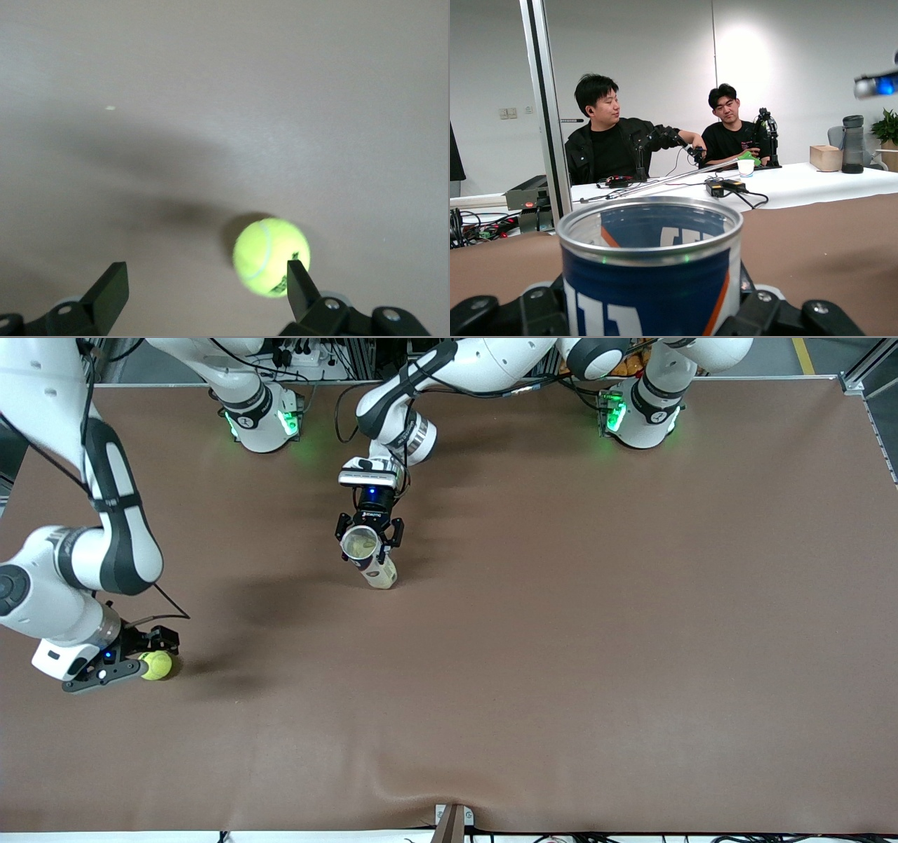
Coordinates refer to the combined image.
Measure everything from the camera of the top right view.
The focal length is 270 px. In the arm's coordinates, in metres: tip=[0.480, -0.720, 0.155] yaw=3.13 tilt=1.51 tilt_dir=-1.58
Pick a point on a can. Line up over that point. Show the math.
Can: pixel (653, 276)
Where the gripper would land: (659, 273)
Gap right in the picture ≈ 0.005 m (as if seen from straight overhead; perspective puts the point's pixel left of the landing spot)
Gap up in the picture ≈ -0.067 m
Picture right, in the arm's axes = (cos(yaw), sin(yaw)) = (cos(3.13), sin(3.13)) = (-1.000, 0.012)
Picture up, in the arm's axes = (-sin(yaw), cos(yaw)) = (-0.012, -1.000)
Move = gap right × picture right + gap up × picture up = 0.005 × (-1.000, 0.012) + (-0.067) × (-0.012, -1.000) = (-0.004, 0.067) m
New position = tip + move = (0.480, -0.720) + (-0.004, 0.067) = (0.476, -0.653) m
Distance to move = √((-0.004)² + 0.067²) = 0.067 m
Lined up before moving (within 0.02 m)? 0.067 ≥ 0.02, so no
